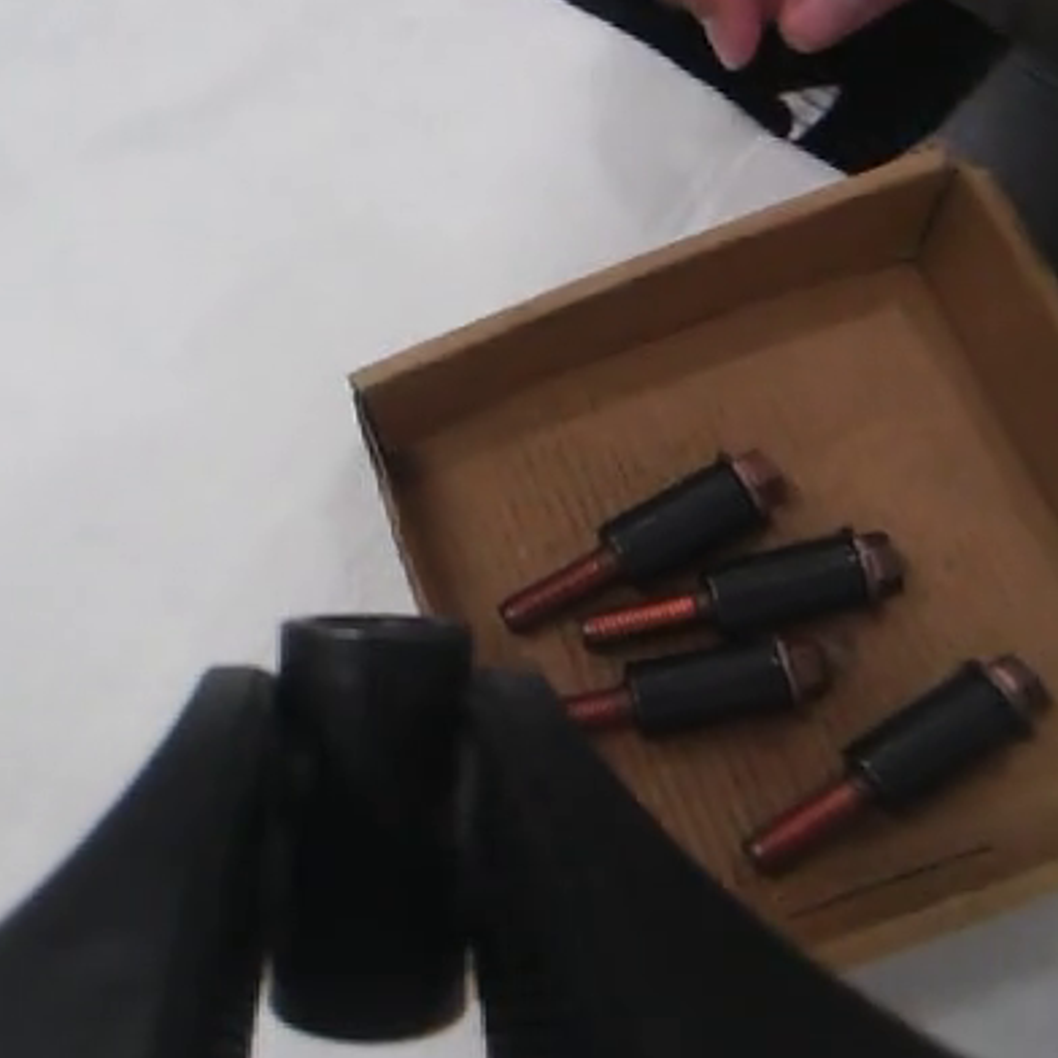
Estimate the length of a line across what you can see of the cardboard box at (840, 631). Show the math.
True size ≈ 15.4 cm
Edge pixels: (690, 242), (953, 924)
Apparent size = √((953 − 690)² + (924 − 242)²) = 731 px
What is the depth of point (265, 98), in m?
0.385
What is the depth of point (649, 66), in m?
0.372
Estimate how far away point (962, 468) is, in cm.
32.7
